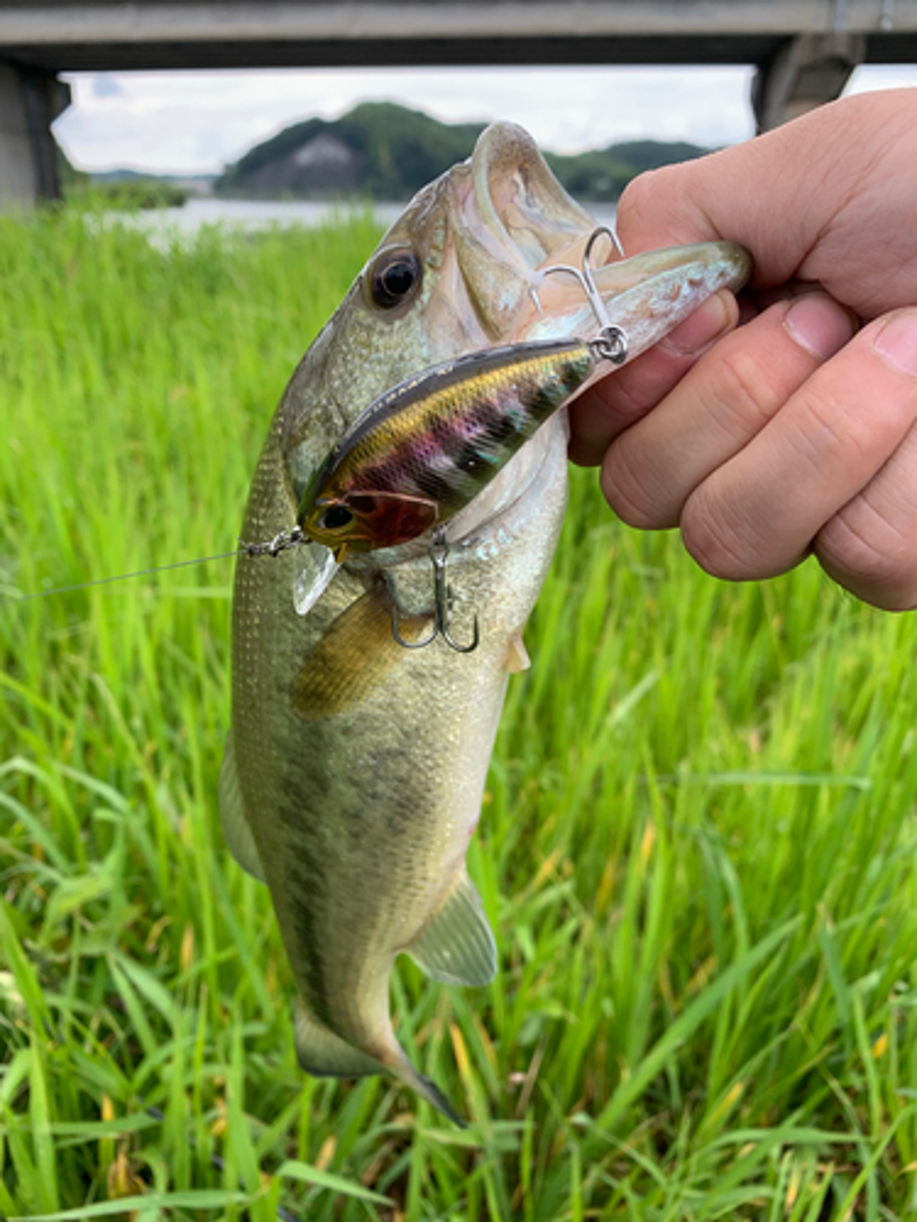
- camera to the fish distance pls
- approximately 22.1 cm
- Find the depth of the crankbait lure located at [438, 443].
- approximately 17.9 cm
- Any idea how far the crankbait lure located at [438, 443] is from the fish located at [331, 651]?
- approximately 5.9 cm
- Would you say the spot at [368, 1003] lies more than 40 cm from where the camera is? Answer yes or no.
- no
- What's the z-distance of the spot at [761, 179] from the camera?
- approximately 22.7 cm
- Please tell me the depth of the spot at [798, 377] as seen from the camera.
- approximately 23.3 cm
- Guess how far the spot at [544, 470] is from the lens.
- approximately 21.7 cm
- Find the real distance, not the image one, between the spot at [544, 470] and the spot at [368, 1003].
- approximately 13.2 cm
